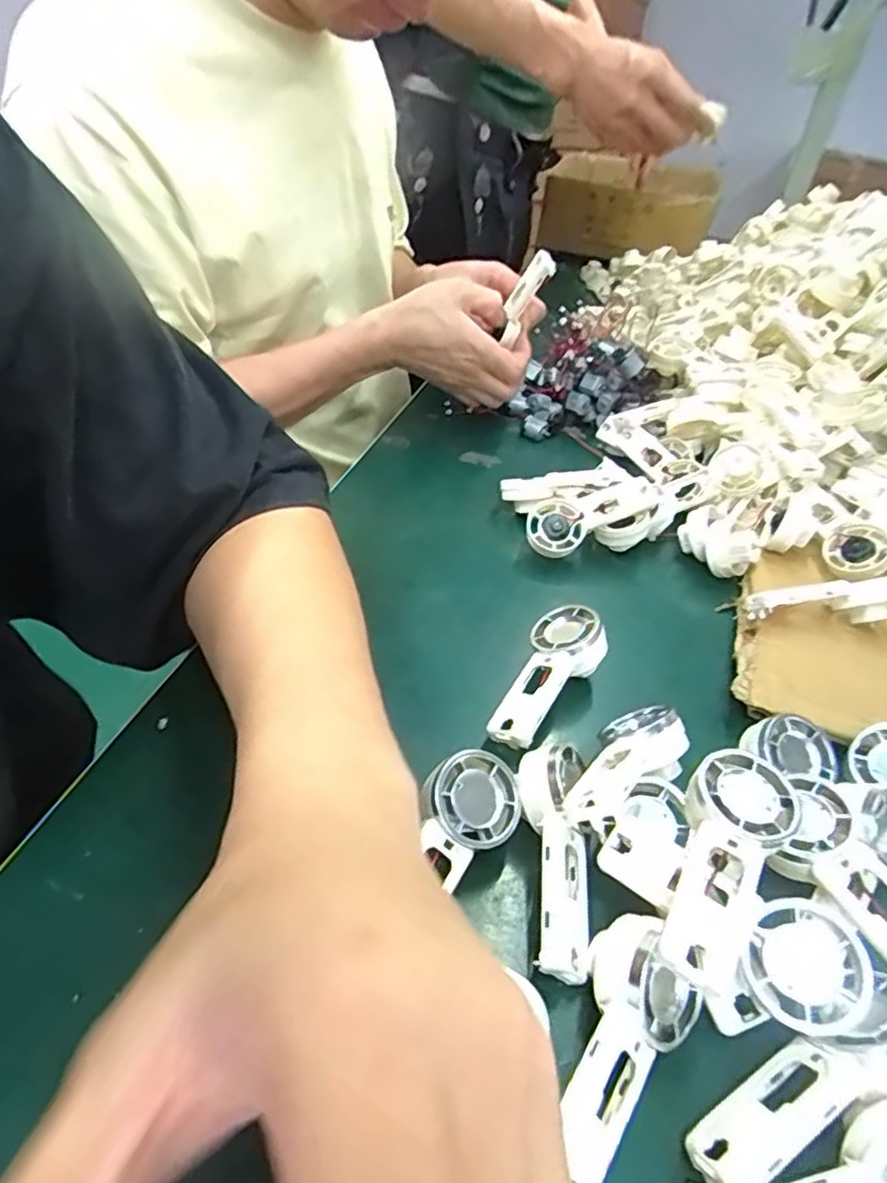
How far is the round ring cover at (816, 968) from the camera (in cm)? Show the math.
Edges: (811, 900), (811, 1038)
Real size ~ 4.6 cm
Size in the image = 1038 - 900 = 138 px
Focal length ~ 660 px
Depth = focal length * real size / size in the image = 660 * 4.6 / 138 = 22.0 cm
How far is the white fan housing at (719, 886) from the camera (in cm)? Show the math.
Edges: (762, 760), (672, 970)
Real size ~ 8.4 cm
Size in the image = sqrt((762 - 672)**2 + (970 - 760)**2) = 228 px
Depth = focal length * real size / size in the image = 660 * 8.4 / 228 = 24.3 cm
